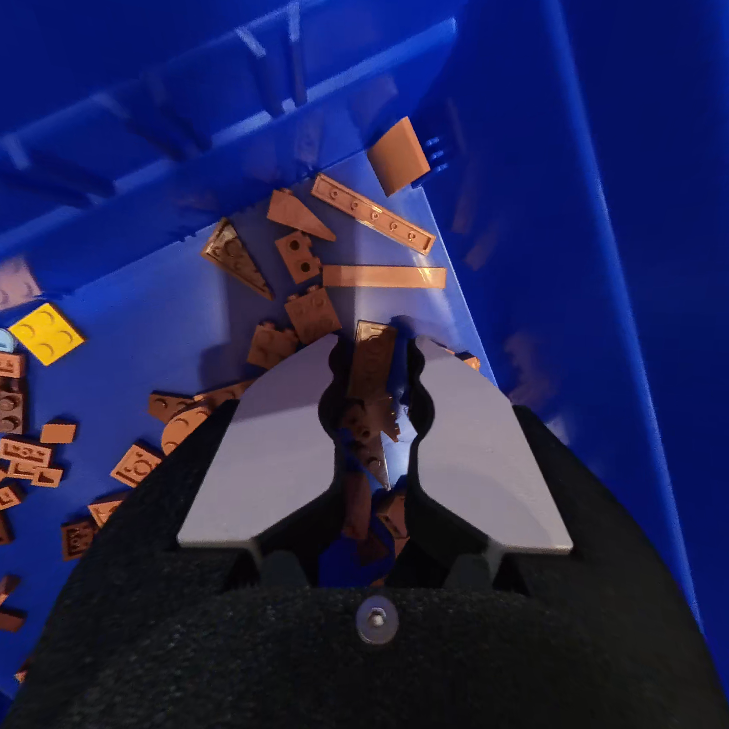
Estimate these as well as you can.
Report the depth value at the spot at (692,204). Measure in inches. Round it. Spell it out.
two inches
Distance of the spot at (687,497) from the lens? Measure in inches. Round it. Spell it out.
three inches
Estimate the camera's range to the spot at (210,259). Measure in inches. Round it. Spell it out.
five inches
